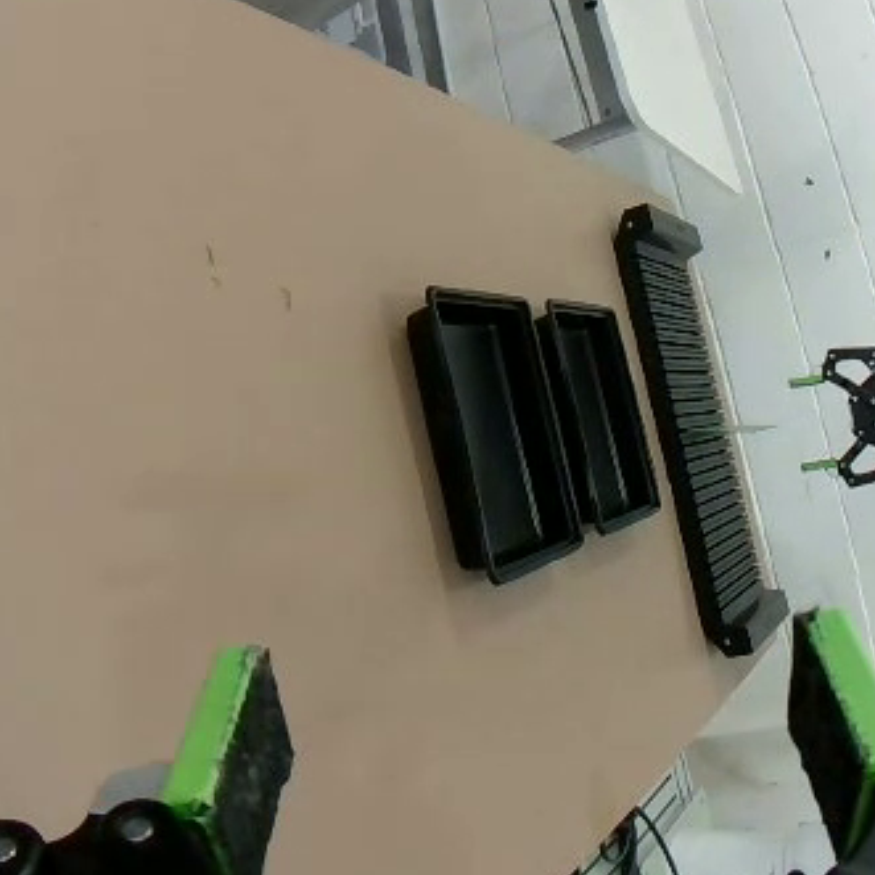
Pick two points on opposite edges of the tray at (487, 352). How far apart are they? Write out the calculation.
Physical size ≈ 18.8 cm
Opposite edges: (462, 292), (524, 571)
Size in pixels = √((524 − 462)² + (571 − 292)²) = 286 px
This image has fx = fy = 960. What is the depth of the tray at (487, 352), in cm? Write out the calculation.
Distance from the camera = focal length × physical size / size in pixels = 960 × 18.8 / 286 = 63.1 cm
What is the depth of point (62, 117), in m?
0.385
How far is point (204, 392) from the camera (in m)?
0.430
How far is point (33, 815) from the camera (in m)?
0.282
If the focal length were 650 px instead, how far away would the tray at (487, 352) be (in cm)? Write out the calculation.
Distance from the camera = focal length × physical size / size in pixels = 650 × 18.8 / 286 = 42.7 cm
